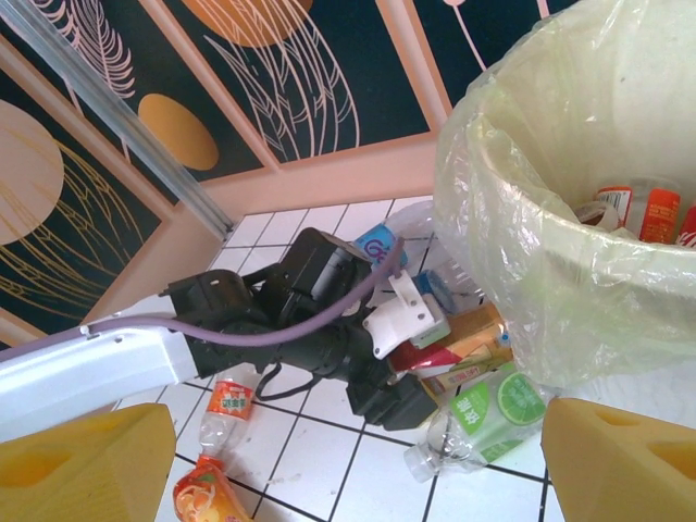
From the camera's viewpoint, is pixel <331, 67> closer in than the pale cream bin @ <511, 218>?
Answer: No.
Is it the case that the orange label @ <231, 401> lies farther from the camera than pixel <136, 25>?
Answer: No.
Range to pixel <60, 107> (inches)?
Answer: Estimated at 30 in.
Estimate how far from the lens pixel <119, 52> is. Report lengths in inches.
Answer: Estimated at 29 in.
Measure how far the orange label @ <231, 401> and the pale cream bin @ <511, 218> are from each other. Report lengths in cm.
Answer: It comes to 47 cm.
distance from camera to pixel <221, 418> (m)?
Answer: Its depth is about 0.57 m.
